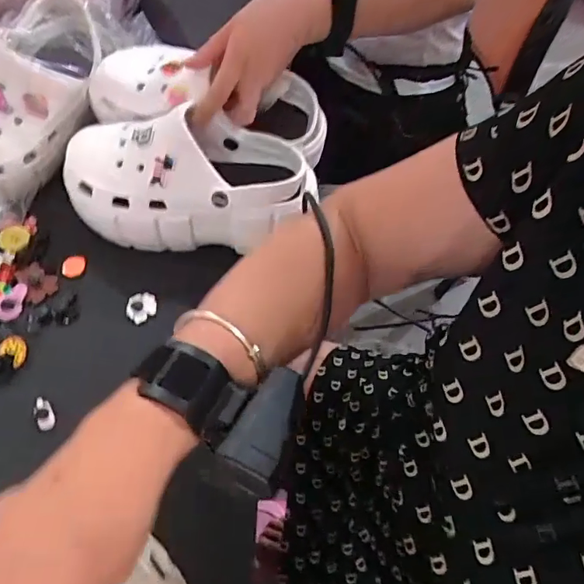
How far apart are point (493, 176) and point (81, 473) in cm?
26.6

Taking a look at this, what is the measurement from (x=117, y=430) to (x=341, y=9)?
434 millimetres

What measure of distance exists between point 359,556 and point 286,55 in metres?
0.521

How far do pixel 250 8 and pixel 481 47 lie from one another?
0.733 metres

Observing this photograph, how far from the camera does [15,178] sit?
504 millimetres

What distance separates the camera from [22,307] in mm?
460

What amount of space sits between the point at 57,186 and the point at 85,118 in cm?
8.2

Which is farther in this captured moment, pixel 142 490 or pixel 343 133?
pixel 343 133

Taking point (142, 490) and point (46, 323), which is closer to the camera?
point (142, 490)

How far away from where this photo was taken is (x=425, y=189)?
0.330 metres

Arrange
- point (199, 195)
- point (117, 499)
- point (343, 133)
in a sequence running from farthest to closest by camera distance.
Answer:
1. point (343, 133)
2. point (199, 195)
3. point (117, 499)

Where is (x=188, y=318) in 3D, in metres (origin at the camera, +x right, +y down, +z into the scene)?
(-0.062, 0.016, 0.293)

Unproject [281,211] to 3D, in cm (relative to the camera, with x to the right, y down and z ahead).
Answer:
(-1.0, -7.5, 45.8)

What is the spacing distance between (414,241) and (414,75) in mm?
730

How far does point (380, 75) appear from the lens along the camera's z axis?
0.908 metres

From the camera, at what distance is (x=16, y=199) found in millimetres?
514

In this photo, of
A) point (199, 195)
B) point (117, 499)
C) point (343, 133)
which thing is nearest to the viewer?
point (117, 499)

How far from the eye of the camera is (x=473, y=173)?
0.280 m

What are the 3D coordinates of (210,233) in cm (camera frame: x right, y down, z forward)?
(-8.0, -5.7, 47.9)

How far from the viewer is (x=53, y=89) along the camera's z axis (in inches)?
19.77

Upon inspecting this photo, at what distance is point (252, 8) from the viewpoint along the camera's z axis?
461 millimetres

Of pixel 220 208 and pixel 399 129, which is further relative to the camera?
pixel 399 129

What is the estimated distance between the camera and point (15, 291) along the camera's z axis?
0.464m
